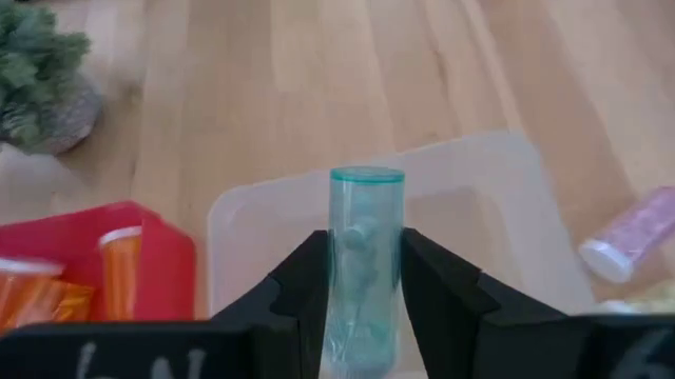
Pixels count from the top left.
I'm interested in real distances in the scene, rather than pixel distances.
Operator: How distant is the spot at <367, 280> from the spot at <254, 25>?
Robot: 32.5cm
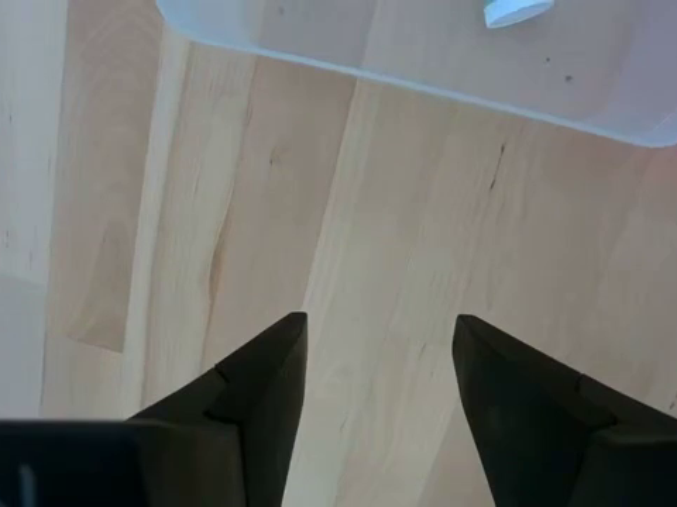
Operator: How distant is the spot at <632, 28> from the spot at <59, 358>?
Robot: 33.2cm
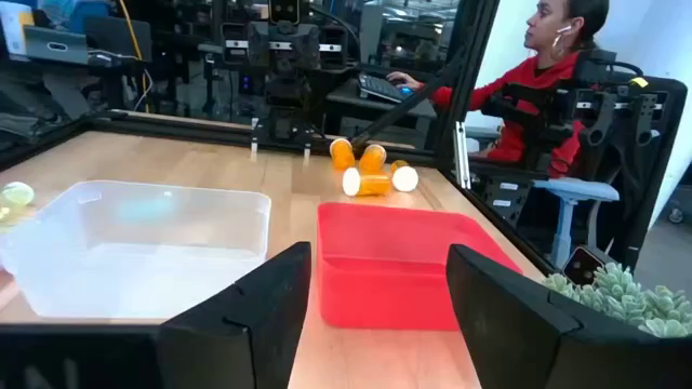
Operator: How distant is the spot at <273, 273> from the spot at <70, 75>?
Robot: 201.3cm
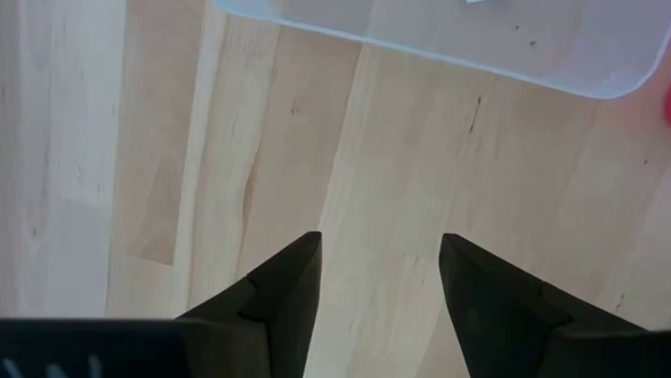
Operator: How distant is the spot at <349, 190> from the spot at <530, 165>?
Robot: 10.9cm
